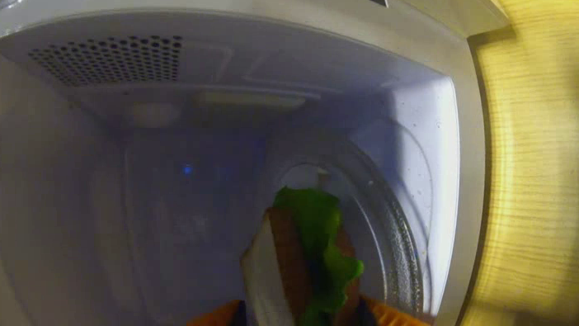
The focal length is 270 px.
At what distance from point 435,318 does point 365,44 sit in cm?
15.3

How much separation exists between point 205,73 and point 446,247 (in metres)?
0.143

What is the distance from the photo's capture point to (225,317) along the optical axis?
0.103 meters

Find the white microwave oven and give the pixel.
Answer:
(36, 163)

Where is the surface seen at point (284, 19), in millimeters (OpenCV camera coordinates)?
(-2, -46, 64)

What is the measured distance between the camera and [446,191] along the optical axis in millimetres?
109

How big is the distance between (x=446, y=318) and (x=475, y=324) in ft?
0.135

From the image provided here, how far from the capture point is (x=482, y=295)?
0.117 meters

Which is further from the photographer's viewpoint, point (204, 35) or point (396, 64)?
point (396, 64)

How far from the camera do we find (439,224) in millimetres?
111

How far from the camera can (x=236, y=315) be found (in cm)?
10.8

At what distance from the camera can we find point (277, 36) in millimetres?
74

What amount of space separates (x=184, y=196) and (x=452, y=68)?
26.6 cm

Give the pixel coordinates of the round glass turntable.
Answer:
[399, 237]

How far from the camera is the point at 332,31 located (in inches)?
2.79

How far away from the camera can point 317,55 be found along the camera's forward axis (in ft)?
0.291

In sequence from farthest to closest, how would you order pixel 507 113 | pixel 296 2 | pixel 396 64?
1. pixel 507 113
2. pixel 396 64
3. pixel 296 2

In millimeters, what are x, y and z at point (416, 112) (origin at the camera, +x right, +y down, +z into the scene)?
(62, -30, 118)

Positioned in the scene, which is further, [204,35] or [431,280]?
[431,280]
